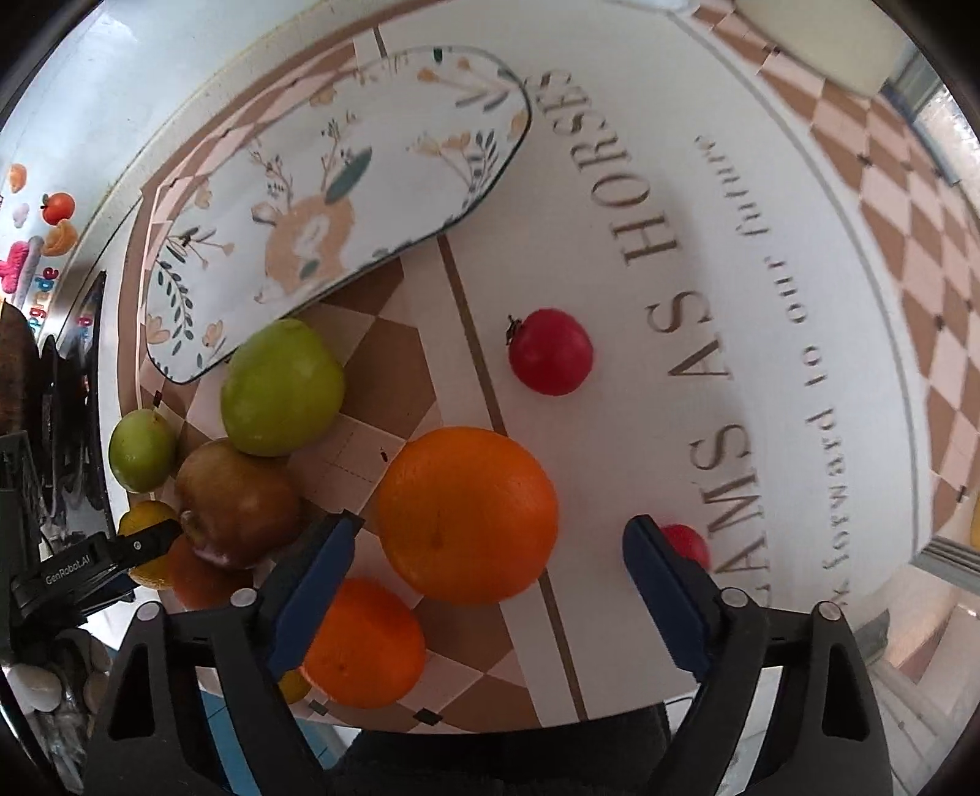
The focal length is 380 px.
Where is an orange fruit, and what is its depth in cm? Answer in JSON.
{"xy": [467, 507], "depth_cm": 11.7}
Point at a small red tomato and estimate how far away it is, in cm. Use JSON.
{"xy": [549, 343], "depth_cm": 13.1}
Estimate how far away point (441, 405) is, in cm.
16.5
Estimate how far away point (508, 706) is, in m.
0.154
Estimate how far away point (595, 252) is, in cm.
15.2
